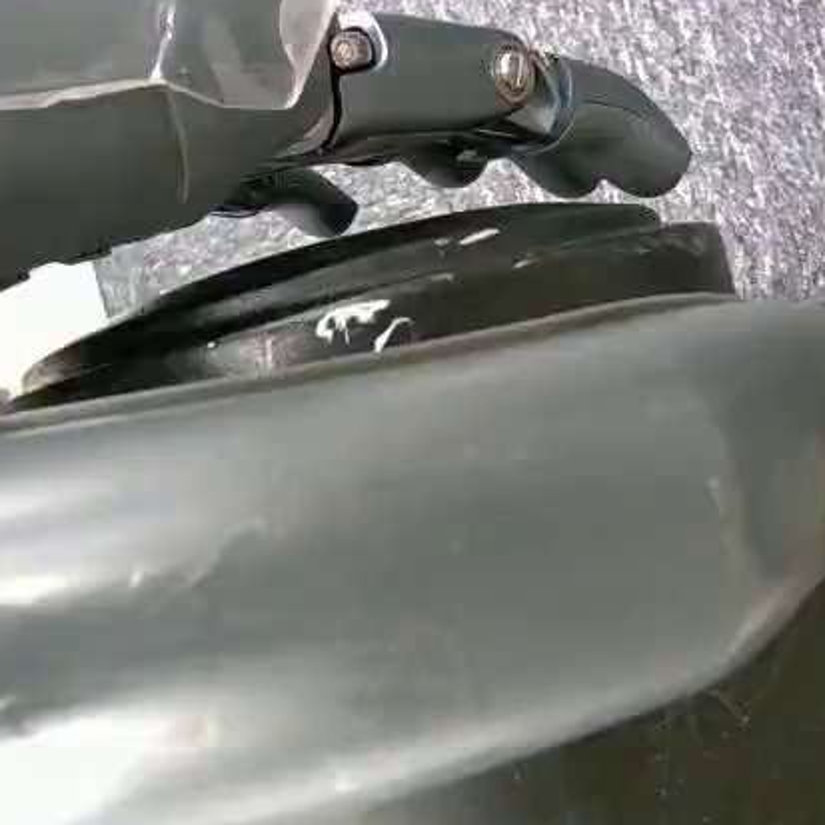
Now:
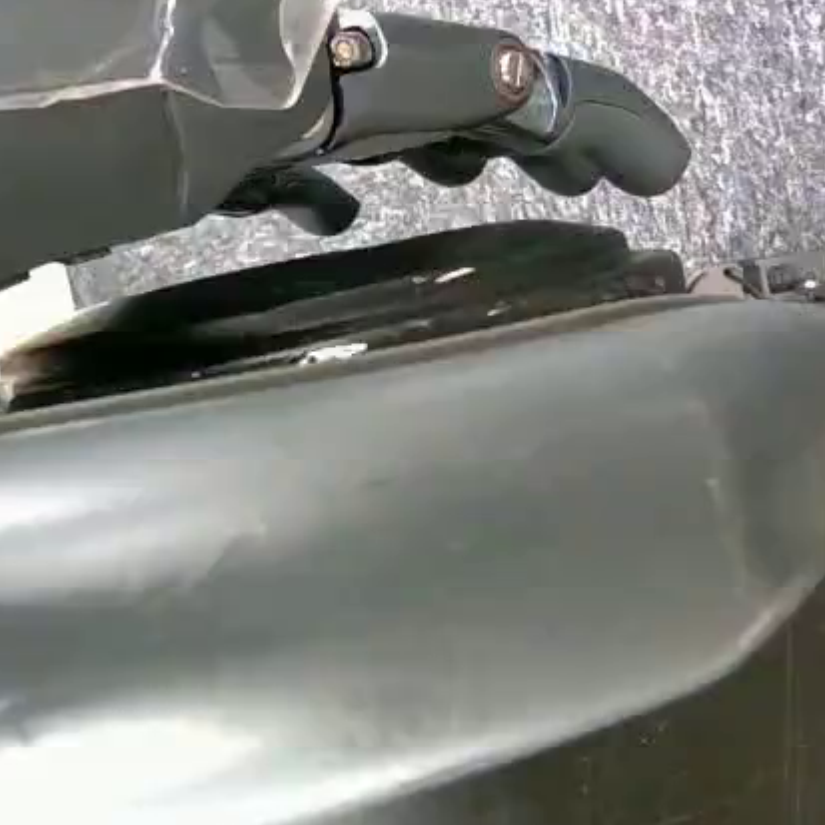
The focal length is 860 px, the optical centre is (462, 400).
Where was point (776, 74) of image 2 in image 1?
[802, 115]
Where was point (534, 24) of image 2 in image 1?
hidden
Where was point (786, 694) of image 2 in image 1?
out of view
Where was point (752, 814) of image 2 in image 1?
out of view
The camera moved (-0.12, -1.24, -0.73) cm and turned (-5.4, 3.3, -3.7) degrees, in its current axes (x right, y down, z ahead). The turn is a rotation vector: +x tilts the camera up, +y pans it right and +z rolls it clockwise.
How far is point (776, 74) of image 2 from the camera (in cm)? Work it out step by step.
Match in image 1: (802, 115)
Lens distortion: small
With the camera's turn undone = (802, 115) rotated by (5.4, -3.3, 3.7) degrees = (777, 51)
Parallax in y = 51 - 74 = -23 px
Pixels from centre = 51 - 400 = -349 px
Depth = (focal length * move down - pixels from centre * move ahead) / parallax = (860 * (-1.24) - (-349) * (-0.73)) / (-23) = (-1066.4 - 254.77) / (-23) = -1321.17 / (-23) = 57.4 cm
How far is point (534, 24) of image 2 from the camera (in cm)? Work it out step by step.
Match in image 1: hidden, so can't triangulate
Estimated depth ~ 67.0 cm
